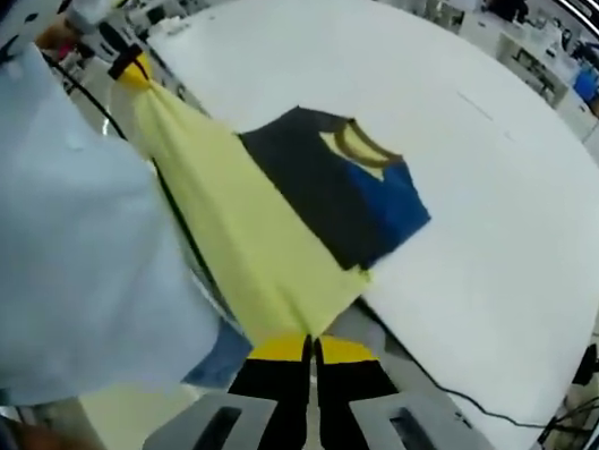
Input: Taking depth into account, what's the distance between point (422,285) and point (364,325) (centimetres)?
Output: Approx. 10.3 centimetres
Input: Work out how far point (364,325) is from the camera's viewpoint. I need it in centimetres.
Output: Approx. 29.2 centimetres
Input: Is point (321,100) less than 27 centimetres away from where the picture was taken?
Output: No
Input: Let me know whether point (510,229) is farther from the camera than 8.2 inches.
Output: Yes
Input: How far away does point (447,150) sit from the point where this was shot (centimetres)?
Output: Approx. 39.8 centimetres
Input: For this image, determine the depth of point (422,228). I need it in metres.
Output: Approx. 0.337 metres
